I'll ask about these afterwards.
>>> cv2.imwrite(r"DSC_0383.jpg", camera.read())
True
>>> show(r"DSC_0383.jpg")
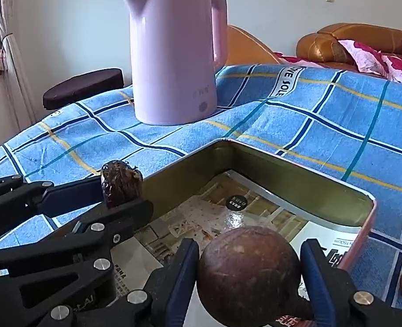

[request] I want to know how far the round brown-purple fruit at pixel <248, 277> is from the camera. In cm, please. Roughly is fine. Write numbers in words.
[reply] nine centimetres
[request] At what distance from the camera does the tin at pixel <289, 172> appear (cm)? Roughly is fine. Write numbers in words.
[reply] twenty-one centimetres
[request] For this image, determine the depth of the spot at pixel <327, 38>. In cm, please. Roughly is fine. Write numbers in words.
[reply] two hundred three centimetres
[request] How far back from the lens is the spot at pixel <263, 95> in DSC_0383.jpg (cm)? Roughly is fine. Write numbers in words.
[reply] forty-two centimetres
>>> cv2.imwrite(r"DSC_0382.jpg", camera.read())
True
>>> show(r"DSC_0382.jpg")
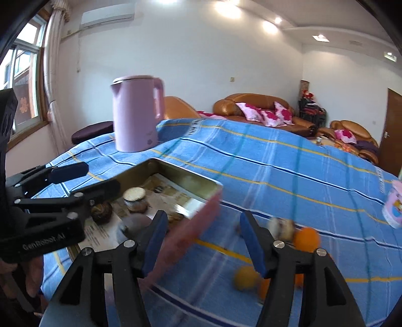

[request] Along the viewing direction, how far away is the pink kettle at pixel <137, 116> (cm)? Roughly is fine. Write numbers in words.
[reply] thirty-seven centimetres
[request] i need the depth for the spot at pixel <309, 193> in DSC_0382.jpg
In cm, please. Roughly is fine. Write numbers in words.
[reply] twenty-five centimetres
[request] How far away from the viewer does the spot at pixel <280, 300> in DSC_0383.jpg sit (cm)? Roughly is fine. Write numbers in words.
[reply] nine centimetres
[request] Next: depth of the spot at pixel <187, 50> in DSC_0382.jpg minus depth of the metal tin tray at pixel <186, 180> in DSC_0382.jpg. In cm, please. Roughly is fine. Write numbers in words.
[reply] one hundred fifty-seven centimetres
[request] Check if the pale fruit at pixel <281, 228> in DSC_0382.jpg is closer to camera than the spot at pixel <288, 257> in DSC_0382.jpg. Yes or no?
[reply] no
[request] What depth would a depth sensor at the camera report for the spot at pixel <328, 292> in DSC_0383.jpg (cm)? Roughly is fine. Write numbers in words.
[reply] seven centimetres
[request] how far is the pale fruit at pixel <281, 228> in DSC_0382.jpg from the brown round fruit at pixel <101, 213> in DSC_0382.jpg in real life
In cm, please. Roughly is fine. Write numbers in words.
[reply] twenty-four centimetres
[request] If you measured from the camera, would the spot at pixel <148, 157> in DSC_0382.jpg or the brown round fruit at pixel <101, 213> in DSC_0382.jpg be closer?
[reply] the brown round fruit at pixel <101, 213> in DSC_0382.jpg
